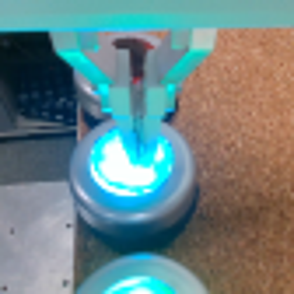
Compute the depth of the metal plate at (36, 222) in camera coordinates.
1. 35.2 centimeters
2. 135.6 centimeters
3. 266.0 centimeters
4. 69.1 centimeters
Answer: 4
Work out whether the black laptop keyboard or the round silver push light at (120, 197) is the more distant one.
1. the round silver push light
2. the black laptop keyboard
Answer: 2
